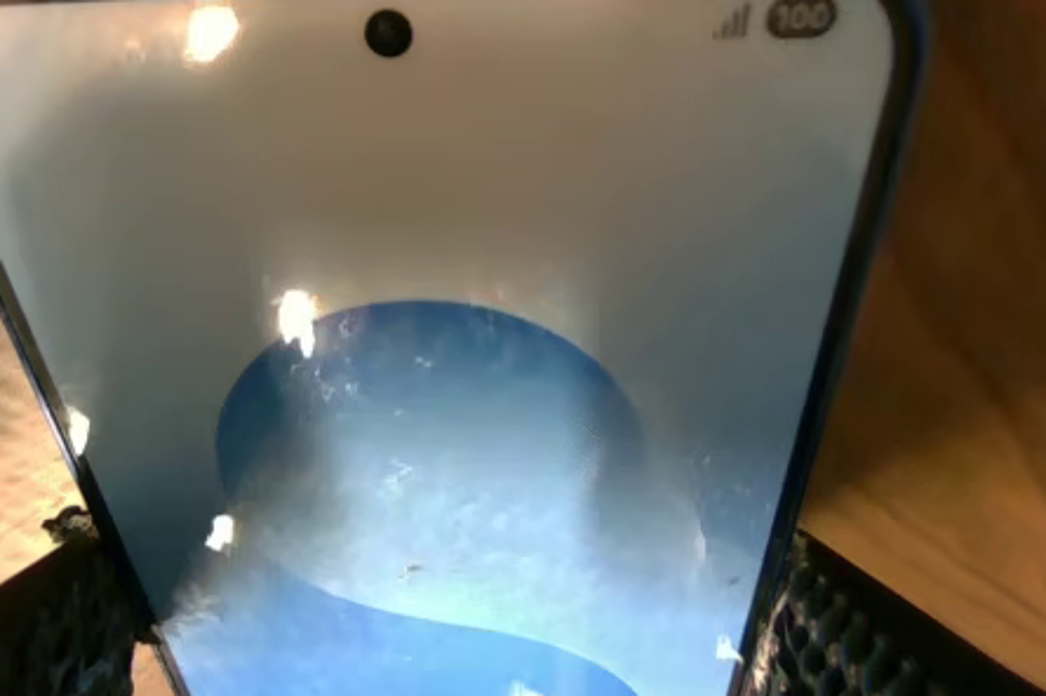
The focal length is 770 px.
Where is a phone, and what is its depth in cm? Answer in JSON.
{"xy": [419, 210], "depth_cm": 6.9}
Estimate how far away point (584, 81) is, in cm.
6.3
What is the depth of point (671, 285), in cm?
7.2
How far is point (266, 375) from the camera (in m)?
0.08
